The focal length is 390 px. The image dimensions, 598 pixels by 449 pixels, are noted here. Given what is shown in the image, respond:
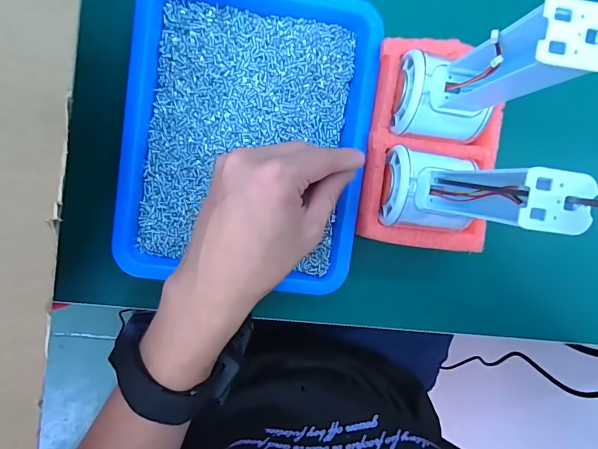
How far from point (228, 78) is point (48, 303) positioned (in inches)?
7.65

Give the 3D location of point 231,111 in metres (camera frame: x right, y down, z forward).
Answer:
(-0.051, -0.086, 0.291)

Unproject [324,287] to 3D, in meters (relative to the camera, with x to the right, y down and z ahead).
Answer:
(0.019, 0.047, 0.297)

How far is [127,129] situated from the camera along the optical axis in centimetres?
26.6

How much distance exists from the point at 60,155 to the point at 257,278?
4.38 inches

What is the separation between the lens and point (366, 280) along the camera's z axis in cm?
33.6

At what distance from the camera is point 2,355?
0.545ft

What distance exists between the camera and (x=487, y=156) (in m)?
0.289

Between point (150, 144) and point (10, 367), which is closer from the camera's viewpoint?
point (10, 367)

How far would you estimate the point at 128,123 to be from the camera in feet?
0.870

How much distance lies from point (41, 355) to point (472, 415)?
0.715m

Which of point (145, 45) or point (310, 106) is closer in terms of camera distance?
point (145, 45)

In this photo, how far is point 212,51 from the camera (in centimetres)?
28.4

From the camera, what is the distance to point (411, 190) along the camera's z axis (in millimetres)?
258

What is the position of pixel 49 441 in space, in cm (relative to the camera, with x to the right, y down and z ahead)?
(-16.6, 14.4, 25.7)

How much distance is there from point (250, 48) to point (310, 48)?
46 mm

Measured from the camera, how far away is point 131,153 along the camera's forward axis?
26.9cm

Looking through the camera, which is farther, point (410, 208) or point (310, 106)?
point (310, 106)

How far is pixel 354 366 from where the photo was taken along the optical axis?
0.402 metres

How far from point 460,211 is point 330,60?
145 mm

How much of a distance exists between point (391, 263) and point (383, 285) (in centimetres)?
2.0
